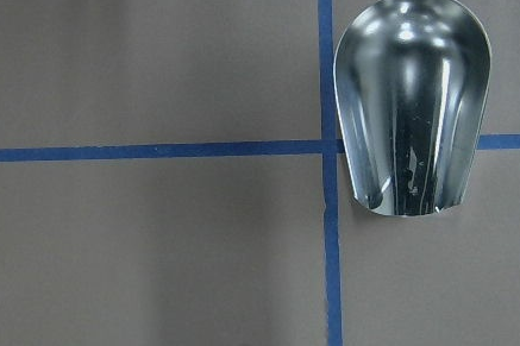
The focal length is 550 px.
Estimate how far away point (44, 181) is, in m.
0.420
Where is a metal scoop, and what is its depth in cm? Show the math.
Position in the image: (412, 117)
Edges: (345, 30), (484, 30)
Apparent size = 484 - 345 = 139 px
Real size ≈ 8.5 cm
Depth = focal length · real size / apparent size = 550 · 8.5 / 139 = 33.6 cm
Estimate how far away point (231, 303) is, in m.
0.391
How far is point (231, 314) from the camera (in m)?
0.391
